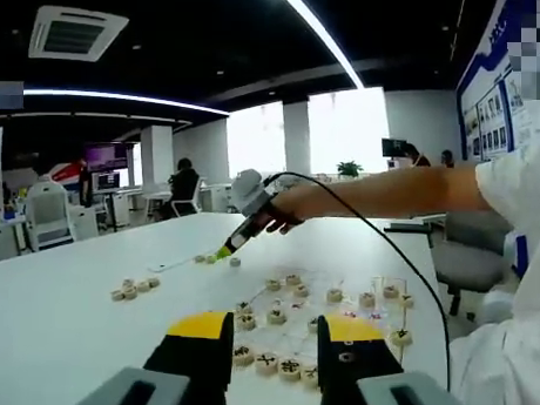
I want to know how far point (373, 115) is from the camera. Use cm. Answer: ~448.8 cm
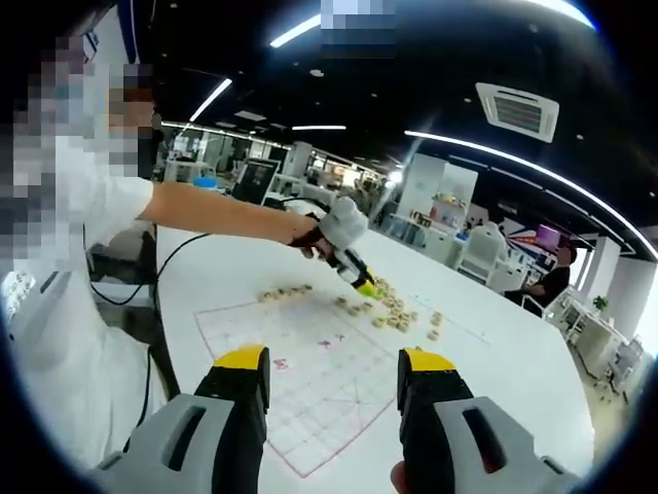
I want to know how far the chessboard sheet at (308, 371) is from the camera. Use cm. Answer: ~26.5 cm
